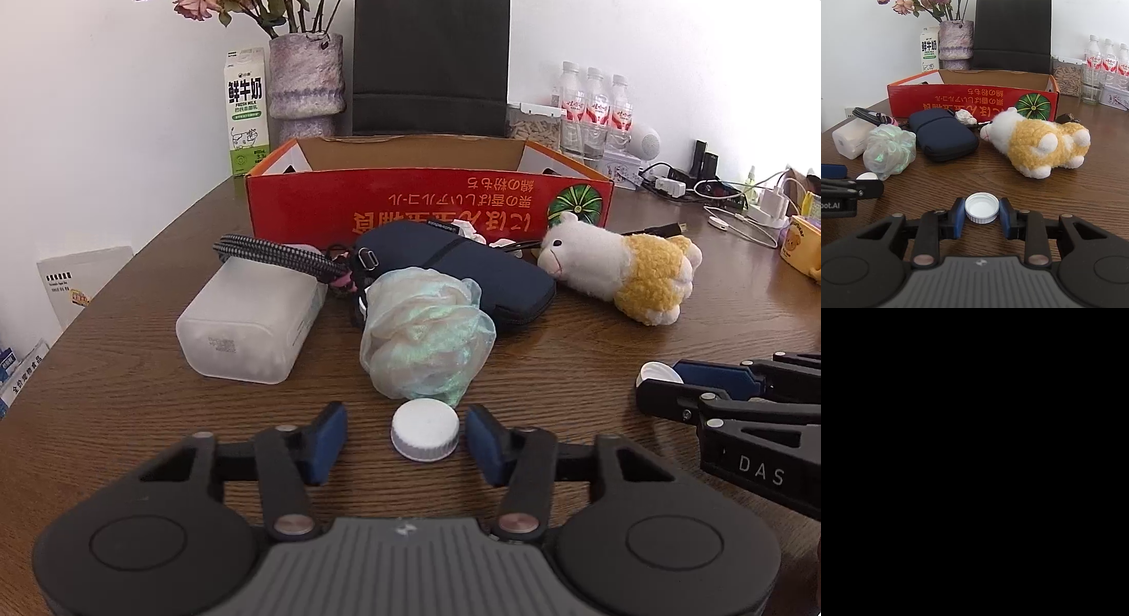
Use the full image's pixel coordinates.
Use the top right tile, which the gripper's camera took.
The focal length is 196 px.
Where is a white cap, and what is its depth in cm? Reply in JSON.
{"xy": [982, 207], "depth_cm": 14.7}
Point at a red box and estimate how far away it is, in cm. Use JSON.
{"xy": [971, 101], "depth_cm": 30.9}
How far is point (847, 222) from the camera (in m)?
0.14
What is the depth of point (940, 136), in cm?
23.3
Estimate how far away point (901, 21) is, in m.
0.68
